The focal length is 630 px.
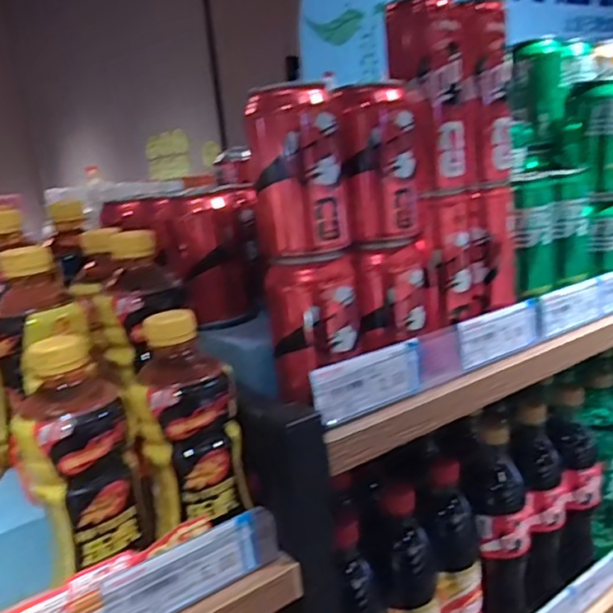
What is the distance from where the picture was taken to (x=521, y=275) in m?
0.573

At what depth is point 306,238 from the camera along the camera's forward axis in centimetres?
42.1

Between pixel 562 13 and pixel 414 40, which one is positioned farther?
pixel 562 13

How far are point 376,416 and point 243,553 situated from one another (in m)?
0.127

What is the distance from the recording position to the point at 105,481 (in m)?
0.374

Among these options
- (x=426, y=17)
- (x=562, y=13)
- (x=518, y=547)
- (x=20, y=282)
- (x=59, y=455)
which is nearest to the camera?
(x=59, y=455)

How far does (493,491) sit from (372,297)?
0.266m

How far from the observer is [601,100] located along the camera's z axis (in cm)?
60.3

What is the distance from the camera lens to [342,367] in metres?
0.427

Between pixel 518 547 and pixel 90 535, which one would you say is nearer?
pixel 90 535

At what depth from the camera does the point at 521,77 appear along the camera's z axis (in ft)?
2.203

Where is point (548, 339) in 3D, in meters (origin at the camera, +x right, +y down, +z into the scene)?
(0.218, 0.029, 0.569)

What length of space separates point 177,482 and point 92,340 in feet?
0.381

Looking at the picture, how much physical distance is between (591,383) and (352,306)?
1.334 feet

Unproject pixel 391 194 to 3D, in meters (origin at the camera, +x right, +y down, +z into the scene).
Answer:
(0.061, -0.080, 0.450)

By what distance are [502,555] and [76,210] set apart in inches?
19.99

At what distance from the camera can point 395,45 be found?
479 millimetres

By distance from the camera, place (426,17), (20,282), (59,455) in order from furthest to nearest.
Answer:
(426,17), (20,282), (59,455)

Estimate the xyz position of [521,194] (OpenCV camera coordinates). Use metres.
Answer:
(0.188, -0.099, 0.552)

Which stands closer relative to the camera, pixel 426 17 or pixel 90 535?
pixel 90 535

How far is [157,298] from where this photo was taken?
436 mm

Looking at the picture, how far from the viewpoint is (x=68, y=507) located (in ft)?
1.192

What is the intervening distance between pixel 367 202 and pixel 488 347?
0.164 meters
